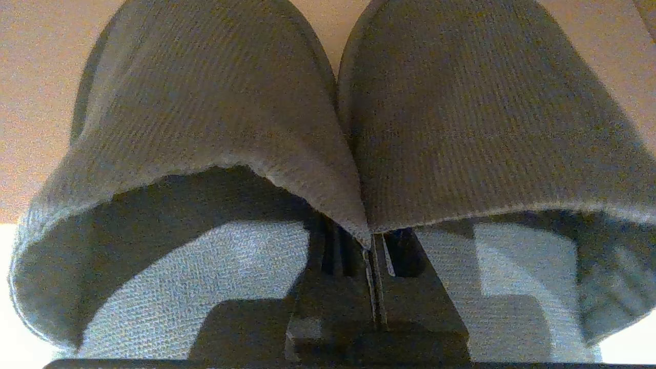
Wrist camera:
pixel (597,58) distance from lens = 19.3 cm
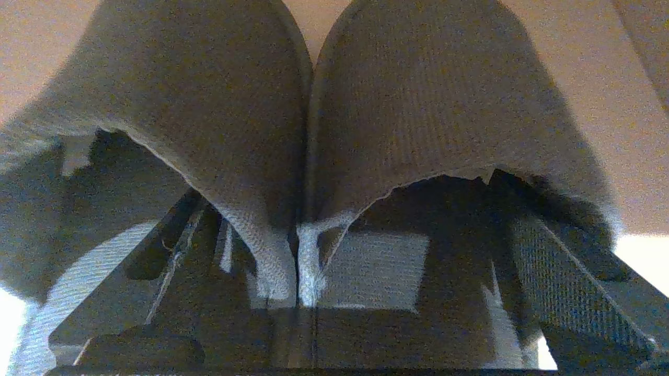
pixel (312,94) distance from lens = 15.4 cm
